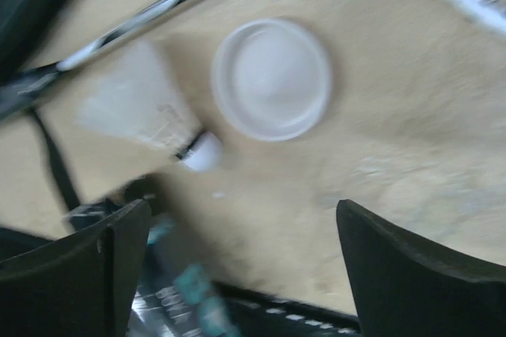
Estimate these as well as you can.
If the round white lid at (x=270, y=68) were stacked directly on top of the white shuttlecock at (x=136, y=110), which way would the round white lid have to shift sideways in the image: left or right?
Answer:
left
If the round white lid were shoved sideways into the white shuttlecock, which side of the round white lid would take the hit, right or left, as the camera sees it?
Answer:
left
